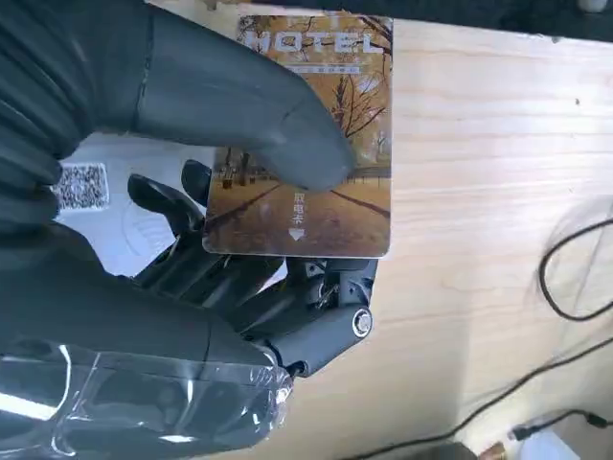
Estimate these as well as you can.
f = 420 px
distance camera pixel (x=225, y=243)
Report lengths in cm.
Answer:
12.5 cm
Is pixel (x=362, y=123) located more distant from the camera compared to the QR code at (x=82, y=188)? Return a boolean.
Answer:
false
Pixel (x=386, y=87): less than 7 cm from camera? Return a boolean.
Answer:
false
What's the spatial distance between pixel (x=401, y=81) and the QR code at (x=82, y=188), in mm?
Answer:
193 mm
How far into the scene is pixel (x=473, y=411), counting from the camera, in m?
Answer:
0.447 m
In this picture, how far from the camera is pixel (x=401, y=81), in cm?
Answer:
24.0 cm
